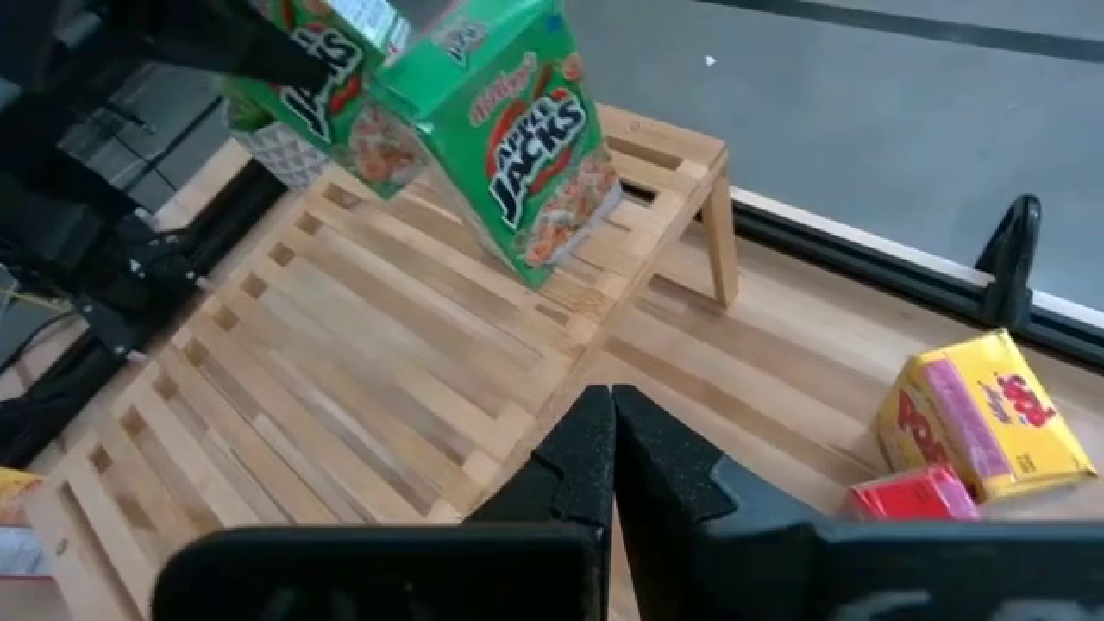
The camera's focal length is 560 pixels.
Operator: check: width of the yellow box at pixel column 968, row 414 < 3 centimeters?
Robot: No
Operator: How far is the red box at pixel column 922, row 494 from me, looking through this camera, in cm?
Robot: Approx. 23.9 centimeters
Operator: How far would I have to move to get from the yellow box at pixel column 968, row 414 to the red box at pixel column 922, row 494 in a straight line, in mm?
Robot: Approx. 43 millimeters
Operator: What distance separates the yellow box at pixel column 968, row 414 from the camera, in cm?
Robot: Approx. 24.7 centimeters
